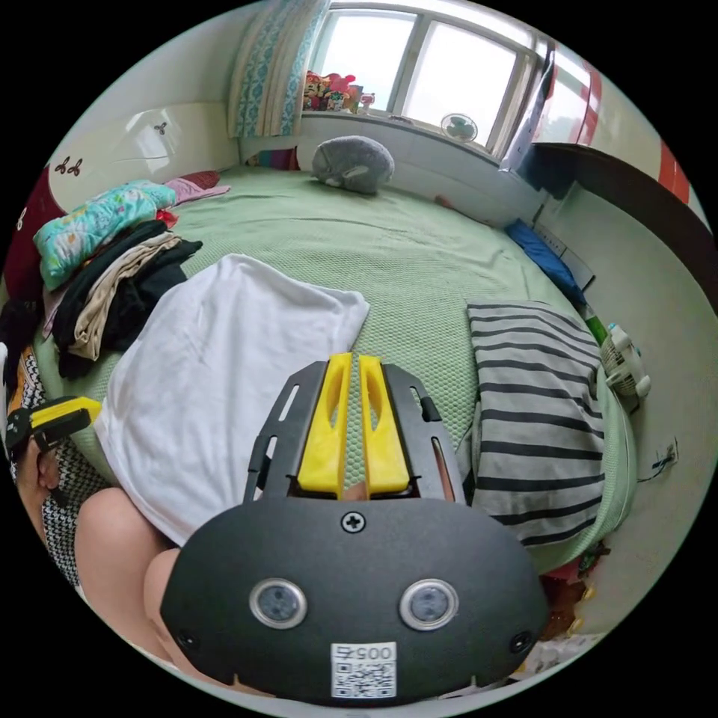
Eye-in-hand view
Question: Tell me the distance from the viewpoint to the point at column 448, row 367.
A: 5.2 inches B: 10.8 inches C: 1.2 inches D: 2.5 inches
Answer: B

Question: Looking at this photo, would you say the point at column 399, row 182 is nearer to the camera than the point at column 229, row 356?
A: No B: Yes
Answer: A

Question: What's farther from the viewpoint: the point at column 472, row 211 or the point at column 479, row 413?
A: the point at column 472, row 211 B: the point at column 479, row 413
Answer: A

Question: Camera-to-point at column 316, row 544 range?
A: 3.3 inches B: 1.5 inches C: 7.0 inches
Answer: B

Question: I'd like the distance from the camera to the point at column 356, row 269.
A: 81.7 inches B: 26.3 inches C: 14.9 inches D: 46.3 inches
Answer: C

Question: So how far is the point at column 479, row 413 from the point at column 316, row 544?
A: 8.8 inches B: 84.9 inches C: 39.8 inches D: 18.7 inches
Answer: A

